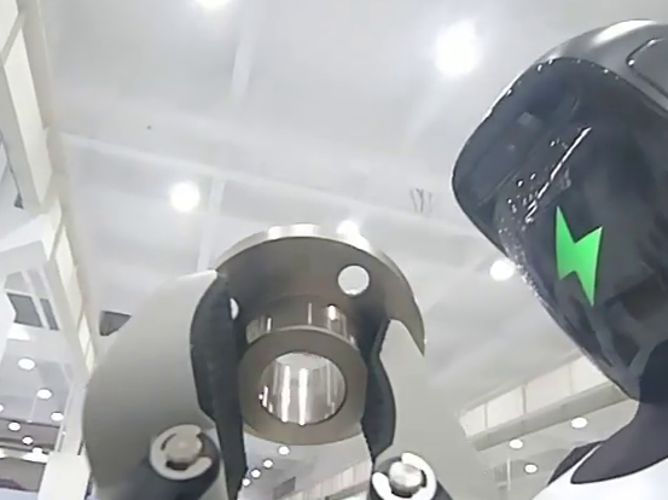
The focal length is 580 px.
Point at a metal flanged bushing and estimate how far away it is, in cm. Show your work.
Position in the image: (314, 296)
Edges: (307, 224), (344, 439)
Apparent span = √((344 − 307)² + (439 − 224)²) = 218 px
Real span ≈ 5.1 cm
Distance from the camera = focal length × real span ÷ apparent span = 580 × 5.1 ÷ 218 = 13.6 cm
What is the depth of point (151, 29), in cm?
485.7
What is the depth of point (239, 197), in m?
6.397
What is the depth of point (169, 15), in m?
4.735
